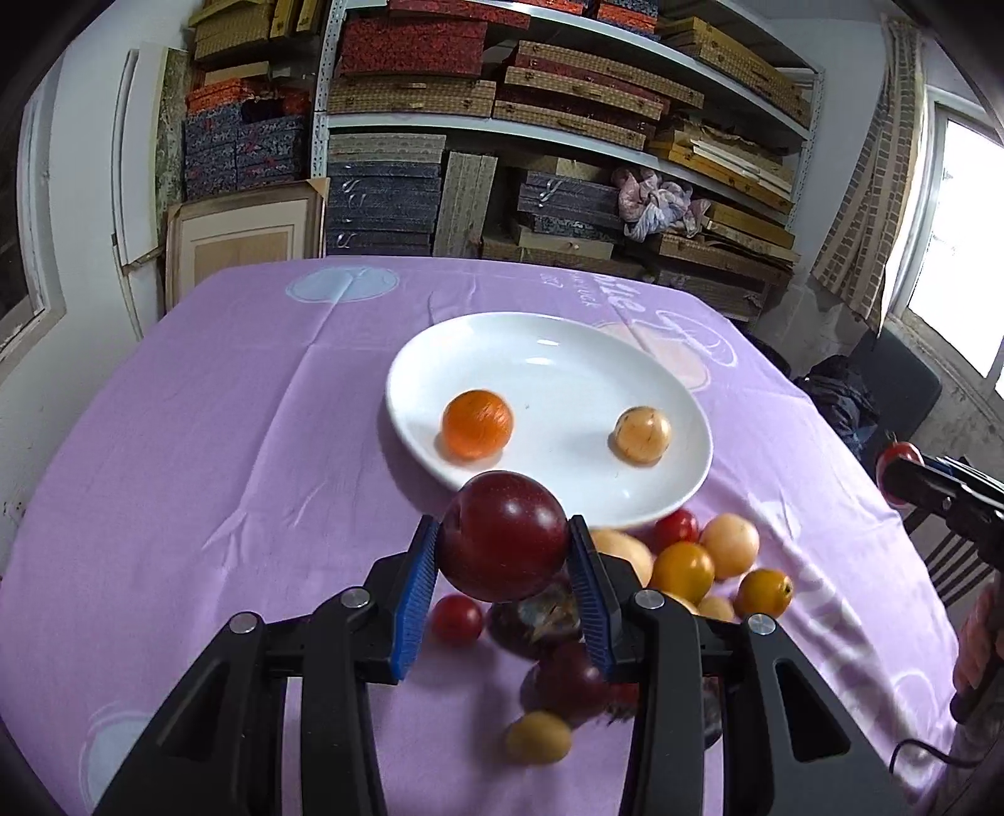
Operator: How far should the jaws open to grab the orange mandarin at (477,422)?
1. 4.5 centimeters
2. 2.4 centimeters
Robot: 1
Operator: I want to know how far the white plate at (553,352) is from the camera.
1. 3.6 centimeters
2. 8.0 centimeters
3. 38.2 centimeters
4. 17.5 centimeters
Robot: 3
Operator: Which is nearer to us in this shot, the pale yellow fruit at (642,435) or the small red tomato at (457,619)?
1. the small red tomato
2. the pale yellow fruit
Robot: 1
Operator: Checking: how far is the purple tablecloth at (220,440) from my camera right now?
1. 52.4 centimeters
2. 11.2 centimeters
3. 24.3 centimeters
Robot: 3
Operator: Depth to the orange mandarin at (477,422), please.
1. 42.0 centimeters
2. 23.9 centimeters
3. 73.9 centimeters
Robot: 2
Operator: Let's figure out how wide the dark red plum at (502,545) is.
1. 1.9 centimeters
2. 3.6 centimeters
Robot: 2
